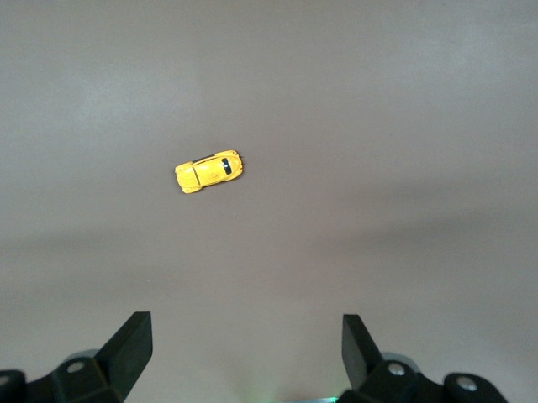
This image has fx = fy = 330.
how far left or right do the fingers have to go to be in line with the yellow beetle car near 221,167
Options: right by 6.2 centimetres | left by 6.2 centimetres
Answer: left by 6.2 centimetres
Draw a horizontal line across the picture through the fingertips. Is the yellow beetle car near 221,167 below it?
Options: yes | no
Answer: no
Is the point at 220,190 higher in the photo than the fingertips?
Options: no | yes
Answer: yes
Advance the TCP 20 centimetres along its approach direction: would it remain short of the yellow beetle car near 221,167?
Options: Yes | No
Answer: Yes
